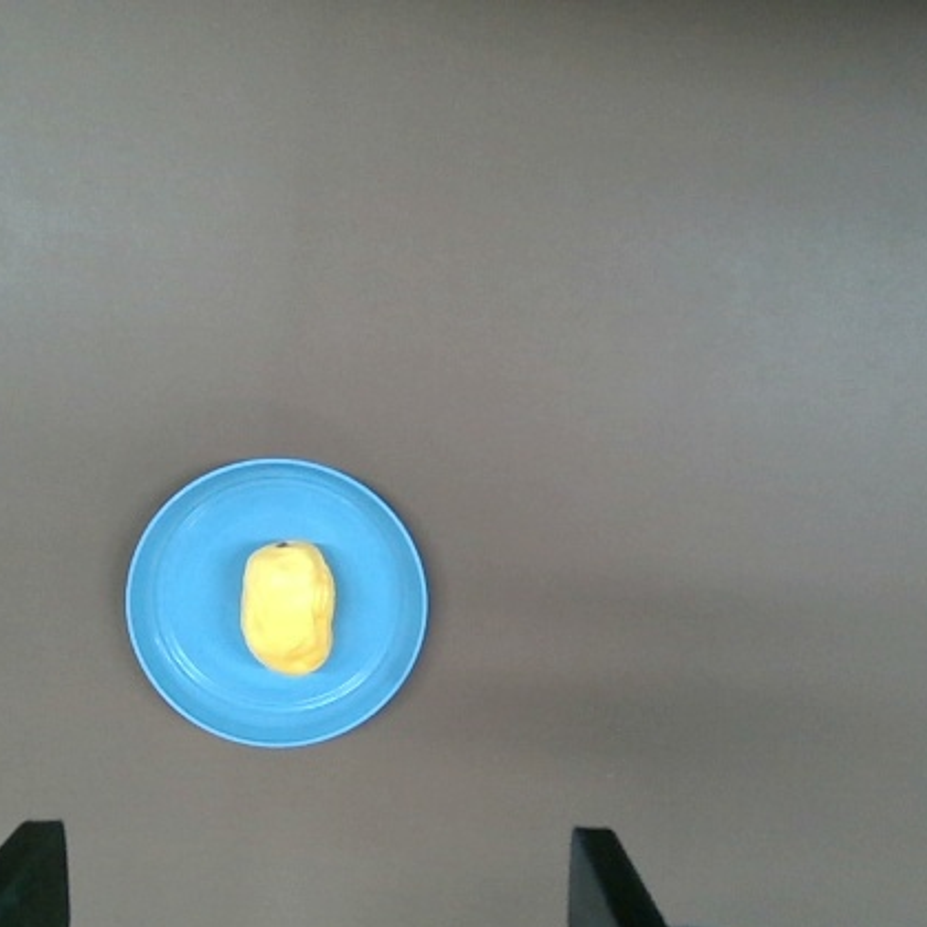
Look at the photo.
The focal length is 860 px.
Prompt: Which side of the light-blue plate at pixel (237, 508) do I nudge, right or left, so it ends up farther from the middle of the image?
A) left
B) right
Response: B

Prompt: Suppose the length of the yellow potato minus the length of the light-blue plate at pixel (237, 508) came out above zero. Must something have gone wrong?
A) no
B) yes
Response: B

Prompt: If the goal is to get the yellow potato nearer the photo's vertical midline, should I tap its left or right side?
A) right
B) left
Response: B

